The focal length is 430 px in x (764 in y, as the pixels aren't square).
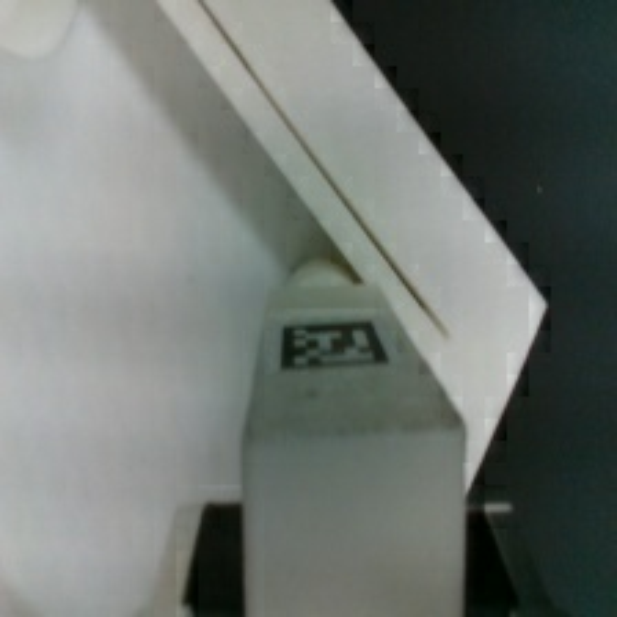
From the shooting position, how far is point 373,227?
0.121 metres

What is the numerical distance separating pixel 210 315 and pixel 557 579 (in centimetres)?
13.7

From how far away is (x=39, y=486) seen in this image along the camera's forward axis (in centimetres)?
15.2

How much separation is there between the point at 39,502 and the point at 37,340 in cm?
3.3

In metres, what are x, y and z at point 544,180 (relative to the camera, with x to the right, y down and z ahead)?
(0.079, -0.024, 0.149)

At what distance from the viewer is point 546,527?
15.9 cm

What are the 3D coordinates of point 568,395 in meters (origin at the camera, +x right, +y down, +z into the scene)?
(0.091, 0.018, 0.155)

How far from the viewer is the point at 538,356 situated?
0.504ft

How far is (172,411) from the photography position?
5.95 inches

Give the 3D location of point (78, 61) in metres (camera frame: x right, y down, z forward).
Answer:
(-0.075, -0.044, 0.140)

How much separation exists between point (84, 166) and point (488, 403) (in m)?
0.134

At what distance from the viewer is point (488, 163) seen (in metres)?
0.148

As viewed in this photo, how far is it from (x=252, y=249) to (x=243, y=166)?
0.016 meters

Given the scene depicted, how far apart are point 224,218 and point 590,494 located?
5.59 inches

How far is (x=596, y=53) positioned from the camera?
146mm

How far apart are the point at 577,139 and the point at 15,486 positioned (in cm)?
20.5

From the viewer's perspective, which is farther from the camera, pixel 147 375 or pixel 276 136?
pixel 147 375

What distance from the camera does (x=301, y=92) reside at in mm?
117

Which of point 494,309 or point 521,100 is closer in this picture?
point 494,309

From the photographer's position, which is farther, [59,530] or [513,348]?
[59,530]

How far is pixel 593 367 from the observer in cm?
15.4
